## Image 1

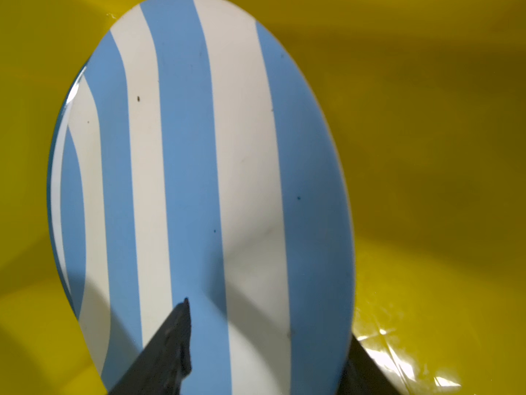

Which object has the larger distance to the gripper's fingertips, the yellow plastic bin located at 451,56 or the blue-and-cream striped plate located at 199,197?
yellow plastic bin
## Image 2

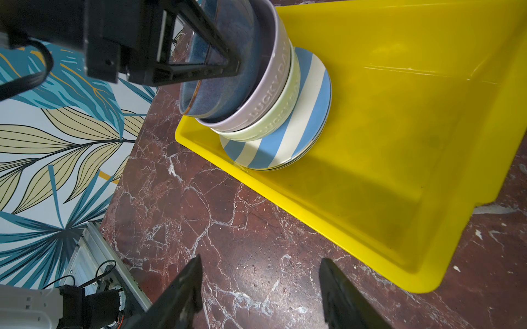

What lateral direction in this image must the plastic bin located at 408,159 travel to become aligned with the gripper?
left
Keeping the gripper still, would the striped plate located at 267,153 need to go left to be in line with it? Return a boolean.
True
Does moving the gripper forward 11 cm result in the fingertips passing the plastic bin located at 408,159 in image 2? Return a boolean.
False
